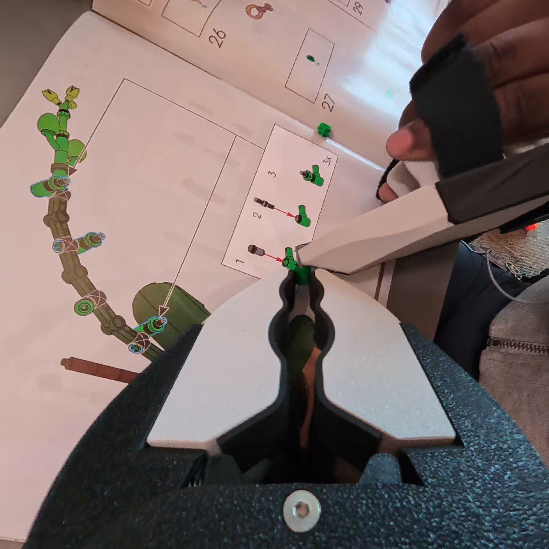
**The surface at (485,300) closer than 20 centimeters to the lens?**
No

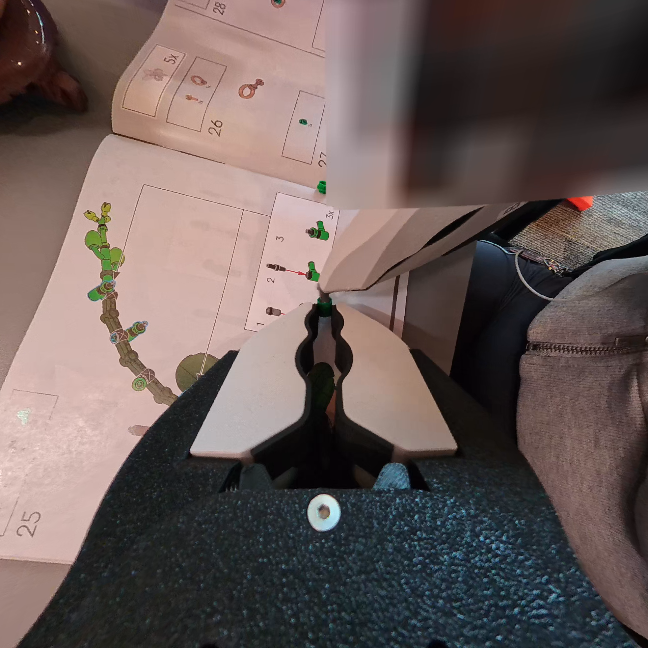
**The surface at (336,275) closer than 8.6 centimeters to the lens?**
No

